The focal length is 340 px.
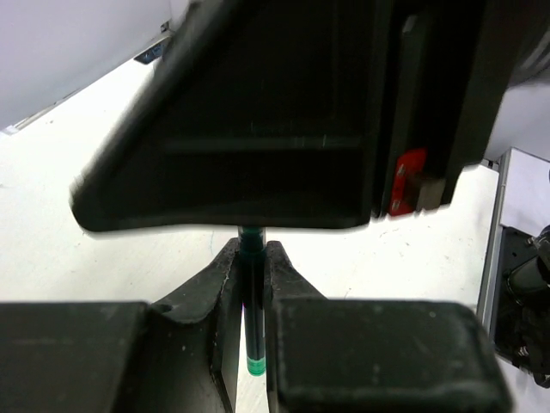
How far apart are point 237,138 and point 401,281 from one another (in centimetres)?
41.6

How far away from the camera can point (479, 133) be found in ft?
0.245

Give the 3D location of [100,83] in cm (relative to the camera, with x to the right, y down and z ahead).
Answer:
(-30.0, -22.4, 59.5)

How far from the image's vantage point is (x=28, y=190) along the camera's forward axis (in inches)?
17.96

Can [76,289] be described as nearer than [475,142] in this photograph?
No

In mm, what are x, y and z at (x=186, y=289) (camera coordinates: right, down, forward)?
(-22, 21, 90)

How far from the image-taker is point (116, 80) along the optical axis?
606mm

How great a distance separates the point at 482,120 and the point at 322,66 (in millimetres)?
37

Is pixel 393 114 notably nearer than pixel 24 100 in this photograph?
Yes

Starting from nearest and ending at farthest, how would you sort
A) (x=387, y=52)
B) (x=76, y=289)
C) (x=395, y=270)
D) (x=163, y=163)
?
(x=387, y=52), (x=163, y=163), (x=76, y=289), (x=395, y=270)

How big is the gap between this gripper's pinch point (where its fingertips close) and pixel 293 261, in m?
0.295

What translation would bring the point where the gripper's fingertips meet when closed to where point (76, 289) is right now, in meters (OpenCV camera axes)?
(-0.217, 0.076, 0.238)

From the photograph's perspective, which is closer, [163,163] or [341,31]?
[341,31]

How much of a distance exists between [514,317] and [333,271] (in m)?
0.232

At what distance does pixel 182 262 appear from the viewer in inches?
16.57

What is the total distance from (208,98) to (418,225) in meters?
0.481

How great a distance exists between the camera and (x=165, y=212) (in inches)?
3.57

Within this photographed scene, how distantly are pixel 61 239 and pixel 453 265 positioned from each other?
0.518m

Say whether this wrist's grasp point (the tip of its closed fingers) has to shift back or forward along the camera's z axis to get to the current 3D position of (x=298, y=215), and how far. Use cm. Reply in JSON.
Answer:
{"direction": "back", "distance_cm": 6.0}

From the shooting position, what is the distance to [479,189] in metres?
0.547

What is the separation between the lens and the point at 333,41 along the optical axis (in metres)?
0.066

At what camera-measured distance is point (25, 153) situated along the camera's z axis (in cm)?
49.0

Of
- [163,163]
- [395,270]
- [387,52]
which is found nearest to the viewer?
[387,52]

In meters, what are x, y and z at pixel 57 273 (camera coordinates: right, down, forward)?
(-0.250, 0.075, 0.396)

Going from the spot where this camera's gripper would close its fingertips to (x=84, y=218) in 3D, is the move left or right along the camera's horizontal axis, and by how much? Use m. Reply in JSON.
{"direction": "left", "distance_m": 0.044}

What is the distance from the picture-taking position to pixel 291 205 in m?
0.089

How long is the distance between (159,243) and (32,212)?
175 mm
